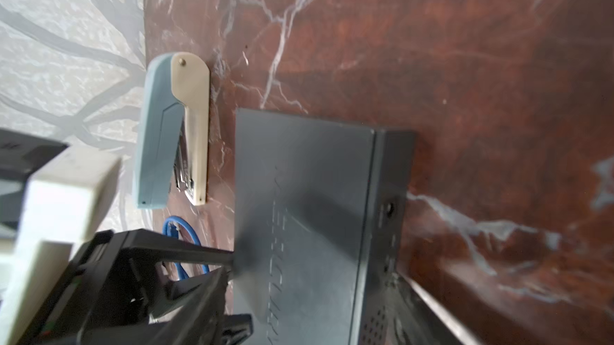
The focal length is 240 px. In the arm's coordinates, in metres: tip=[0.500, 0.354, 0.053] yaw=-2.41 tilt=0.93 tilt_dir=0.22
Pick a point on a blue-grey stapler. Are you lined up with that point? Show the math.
Blue-grey stapler: pixel (172, 144)
Going straight down, the gripper lands at: (319, 271)
Offset right in the picture: about -0.189 m
Offset up in the picture: about 0.044 m
Picture right, in the arm's axes = (cos(yaw), sin(yaw)) = (cos(-2.41), sin(-2.41)) = (-0.744, -0.668)
Picture up, in the arm's axes = (-sin(yaw), cos(yaw)) = (0.668, -0.744)
Move = offset right * picture right + offset up * picture up = -0.189 * (-0.744, -0.668) + 0.044 * (0.668, -0.744) = (0.170, 0.094) m
Target = tip + move = (0.500, 0.354) + (0.170, 0.094) = (0.670, 0.448) m
Length of the move = sqrt(0.170^2 + 0.094^2) = 0.194 m
Lined up (within 0.02 m)? 0.194 >= 0.02, so no
